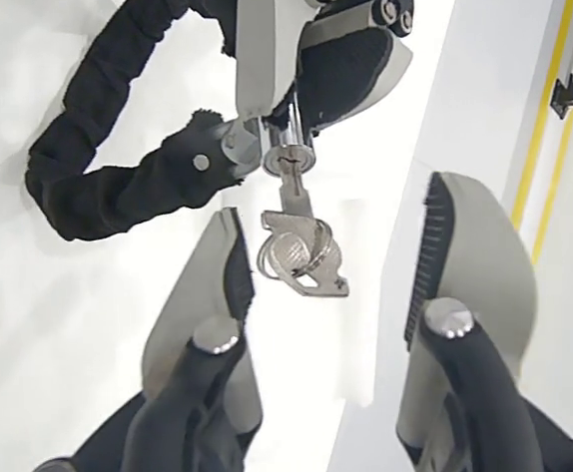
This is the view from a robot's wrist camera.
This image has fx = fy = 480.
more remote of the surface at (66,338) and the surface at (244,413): the surface at (66,338)
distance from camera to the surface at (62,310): 37 cm
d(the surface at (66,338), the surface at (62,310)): 2 cm
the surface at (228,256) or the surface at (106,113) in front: the surface at (228,256)
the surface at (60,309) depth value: 37 cm
